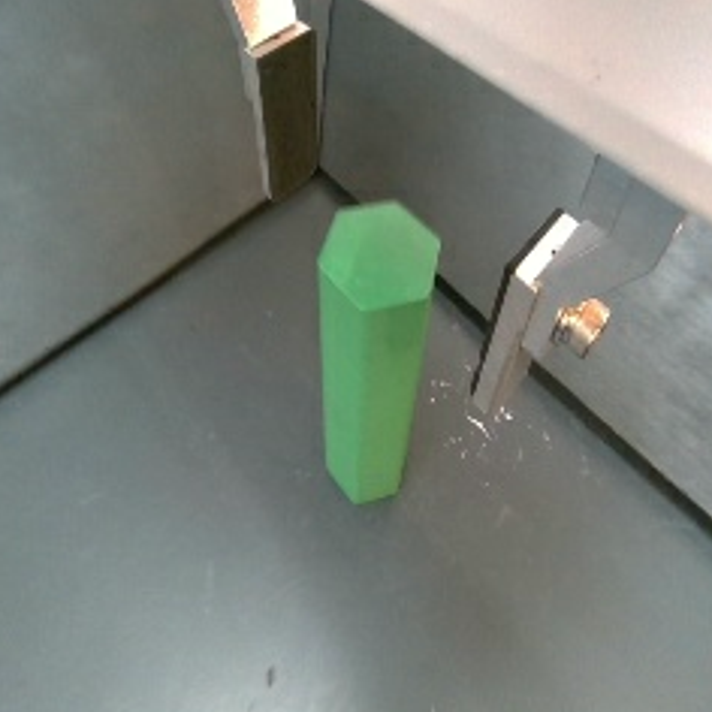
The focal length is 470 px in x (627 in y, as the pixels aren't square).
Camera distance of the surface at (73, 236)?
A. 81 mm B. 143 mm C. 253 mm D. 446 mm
C.
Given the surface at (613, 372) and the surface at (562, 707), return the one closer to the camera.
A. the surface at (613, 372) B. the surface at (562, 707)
B.
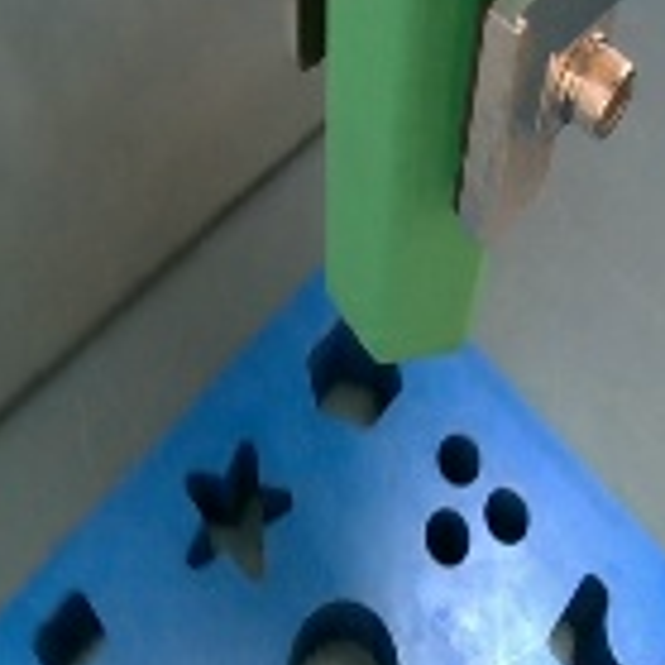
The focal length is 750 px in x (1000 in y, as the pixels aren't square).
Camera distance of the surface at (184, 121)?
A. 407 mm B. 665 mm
A.
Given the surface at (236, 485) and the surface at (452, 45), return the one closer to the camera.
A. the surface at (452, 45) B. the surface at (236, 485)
A.
